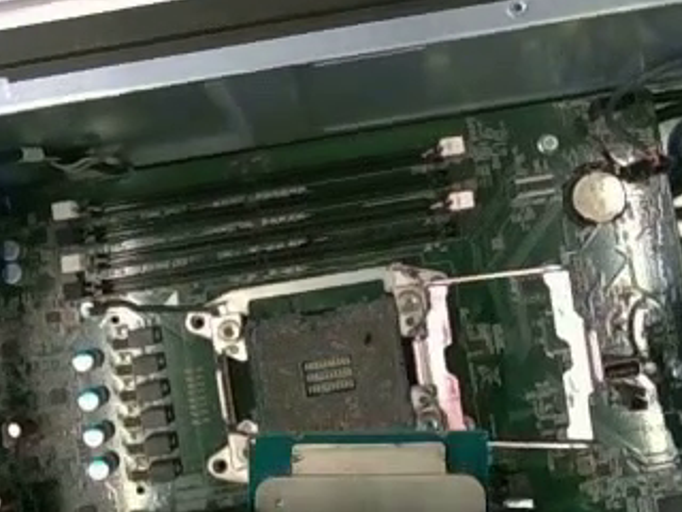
In the comparison between pixel (135, 316) and pixel (75, 75), the closer to the camera is pixel (75, 75).
Judging by eye, pixel (137, 161) is thirty-three centimetres from the camera.
Along the camera's viewing axis, the cpu cover at (523, 353) is thirty-three centimetres out.
The distance from pixel (75, 75) to pixel (135, 316) is sixteen centimetres.
A string stretched from pixel (137, 161) to the cpu cover at (523, 353) would measure seventeen centimetres.
Judging by eye, pixel (427, 124) is thirty-three centimetres from the camera.
The depth at pixel (84, 442) is thirty-three centimetres.
